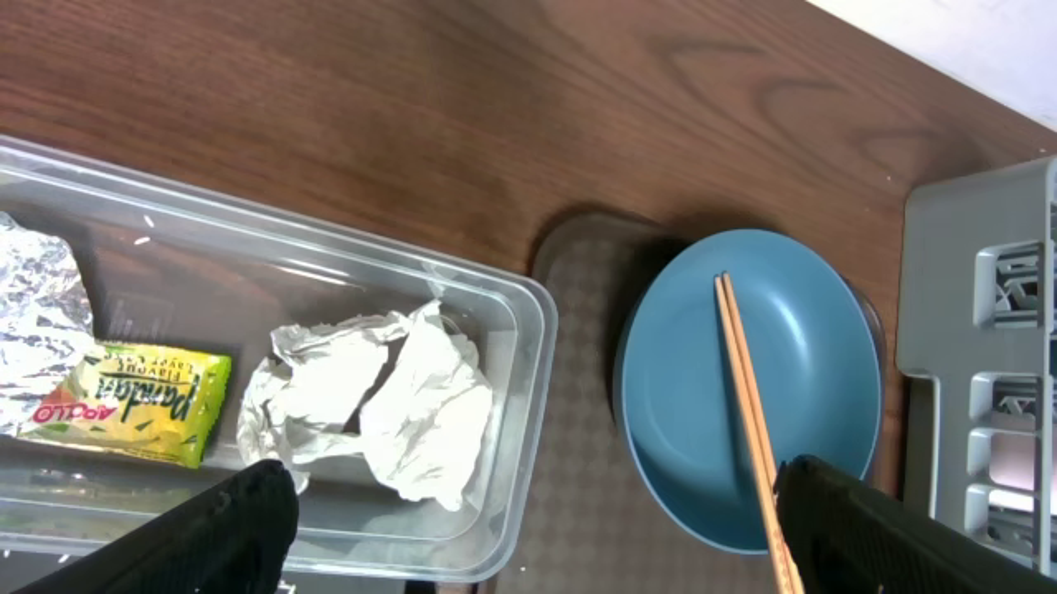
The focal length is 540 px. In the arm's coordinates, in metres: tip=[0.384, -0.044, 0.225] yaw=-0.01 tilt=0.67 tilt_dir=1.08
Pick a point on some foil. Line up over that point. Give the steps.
Foil: at (45, 311)
Spot straight below the gripper: (397, 406)
Offset right in the image ~ -0.161 m
Offset up in the image ~ 0.044 m
Image right, in the arm's axes = (cos(yaw), sin(yaw)) = (cos(-0.01), sin(-0.01)) = (1.000, -0.010)
Image up, in the arm's axes = (-sin(yaw), cos(yaw)) = (0.010, 1.000)
Move = offset right * image right + offset up * image up = -0.161 * (1.000, -0.010) + 0.044 * (0.010, 1.000) = (-0.161, 0.046) m
Goal = tip + move = (0.384, -0.044) + (-0.161, 0.046) = (0.223, 0.002) m
Length of the move = sqrt((-0.161)**2 + 0.046**2) = 0.167 m
Lined up to begin with (within 0.02 m)? 0.167 >= 0.02, so no
